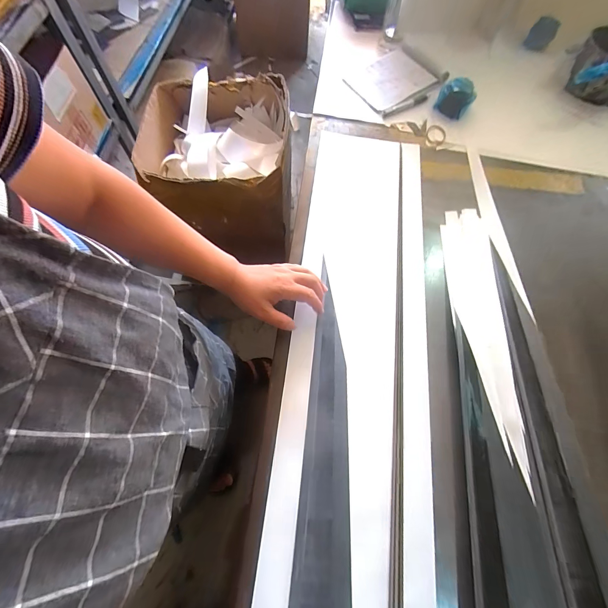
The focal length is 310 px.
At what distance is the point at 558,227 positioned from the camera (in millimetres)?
578

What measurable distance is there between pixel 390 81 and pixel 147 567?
0.949 m

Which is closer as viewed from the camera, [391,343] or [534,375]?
[534,375]

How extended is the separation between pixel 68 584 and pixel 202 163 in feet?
4.078

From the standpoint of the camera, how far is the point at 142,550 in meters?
0.204

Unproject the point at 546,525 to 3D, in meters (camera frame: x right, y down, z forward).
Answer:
(0.299, 0.274, 0.387)

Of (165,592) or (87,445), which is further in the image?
(165,592)

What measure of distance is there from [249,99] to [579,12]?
99.8 cm

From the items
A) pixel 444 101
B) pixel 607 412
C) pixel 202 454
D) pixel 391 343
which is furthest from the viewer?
pixel 391 343

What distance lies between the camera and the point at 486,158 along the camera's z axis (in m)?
0.654

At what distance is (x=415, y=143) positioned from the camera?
0.665 metres

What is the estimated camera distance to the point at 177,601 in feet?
3.079

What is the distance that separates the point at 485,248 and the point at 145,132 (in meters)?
1.207

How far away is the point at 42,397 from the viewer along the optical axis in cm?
15.5

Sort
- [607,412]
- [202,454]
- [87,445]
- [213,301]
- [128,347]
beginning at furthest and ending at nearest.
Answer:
[213,301]
[607,412]
[202,454]
[128,347]
[87,445]

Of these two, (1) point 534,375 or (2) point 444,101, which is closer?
(1) point 534,375

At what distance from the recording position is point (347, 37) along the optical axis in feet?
2.783

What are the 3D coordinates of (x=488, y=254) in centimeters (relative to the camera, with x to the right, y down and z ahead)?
(32.3, -8.7, 54.8)

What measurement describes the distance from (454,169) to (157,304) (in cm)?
65.6

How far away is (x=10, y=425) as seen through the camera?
14.5 centimetres

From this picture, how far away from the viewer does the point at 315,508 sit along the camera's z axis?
0.399 meters

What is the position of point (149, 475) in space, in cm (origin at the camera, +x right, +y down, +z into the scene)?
(-10.5, 11.6, 21.2)

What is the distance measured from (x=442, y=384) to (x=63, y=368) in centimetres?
46.6
